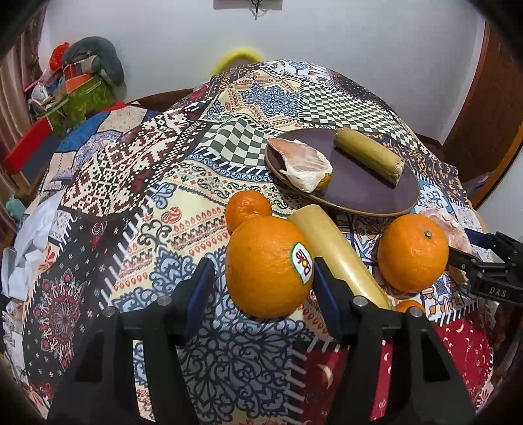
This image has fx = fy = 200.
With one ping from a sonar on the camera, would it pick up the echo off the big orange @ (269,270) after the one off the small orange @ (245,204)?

no

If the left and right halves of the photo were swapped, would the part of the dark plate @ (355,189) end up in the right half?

no

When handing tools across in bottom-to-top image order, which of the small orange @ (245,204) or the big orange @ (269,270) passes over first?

the big orange

